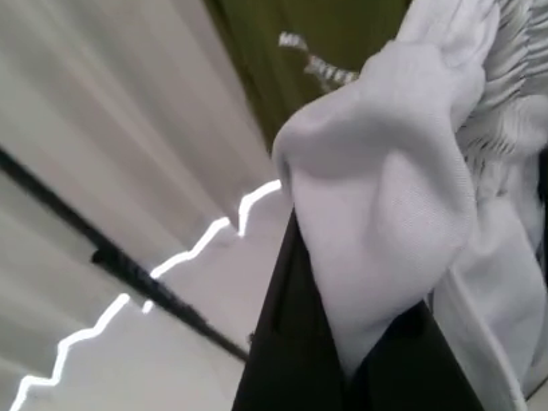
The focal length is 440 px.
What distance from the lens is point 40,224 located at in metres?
1.229

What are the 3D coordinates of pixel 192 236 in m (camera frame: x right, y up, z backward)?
(-0.290, -0.112, -1.570)

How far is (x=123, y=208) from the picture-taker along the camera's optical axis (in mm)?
1372

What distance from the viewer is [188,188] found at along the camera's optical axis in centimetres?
144.3

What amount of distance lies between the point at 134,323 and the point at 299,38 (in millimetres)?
1205

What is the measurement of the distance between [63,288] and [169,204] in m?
0.423

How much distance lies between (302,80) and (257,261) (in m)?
0.891

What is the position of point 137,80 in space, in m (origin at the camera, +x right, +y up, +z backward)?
(-0.356, 0.326, -1.157)

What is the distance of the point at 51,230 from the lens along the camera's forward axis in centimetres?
125.6

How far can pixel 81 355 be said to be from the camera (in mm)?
1488

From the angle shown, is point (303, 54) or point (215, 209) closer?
point (303, 54)

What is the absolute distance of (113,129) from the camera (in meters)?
1.212

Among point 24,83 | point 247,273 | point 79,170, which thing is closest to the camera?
point 24,83

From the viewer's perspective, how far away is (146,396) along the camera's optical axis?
130.7 cm

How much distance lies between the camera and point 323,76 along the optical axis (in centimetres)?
62.8

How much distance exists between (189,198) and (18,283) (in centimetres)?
56.5

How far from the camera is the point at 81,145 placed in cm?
119.2

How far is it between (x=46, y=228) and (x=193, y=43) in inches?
25.95

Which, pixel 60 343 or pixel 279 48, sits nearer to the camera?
pixel 279 48

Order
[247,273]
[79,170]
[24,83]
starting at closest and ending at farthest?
[24,83] → [79,170] → [247,273]

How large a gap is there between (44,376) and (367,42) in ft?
4.906

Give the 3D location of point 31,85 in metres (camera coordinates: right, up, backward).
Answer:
(-0.568, 0.283, -1.043)

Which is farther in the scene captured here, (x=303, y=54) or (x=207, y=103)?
(x=207, y=103)
